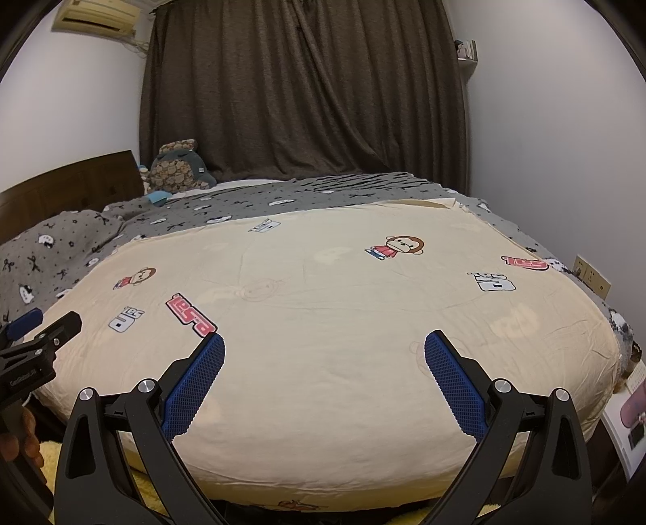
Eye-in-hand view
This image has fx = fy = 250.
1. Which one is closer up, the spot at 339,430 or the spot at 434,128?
The spot at 339,430
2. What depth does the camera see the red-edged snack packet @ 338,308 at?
I don't see a red-edged snack packet.
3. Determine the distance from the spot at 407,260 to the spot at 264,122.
1543mm
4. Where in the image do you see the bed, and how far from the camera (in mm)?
323,290, 355mm
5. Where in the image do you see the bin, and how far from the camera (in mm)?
I can't find the bin in this picture.
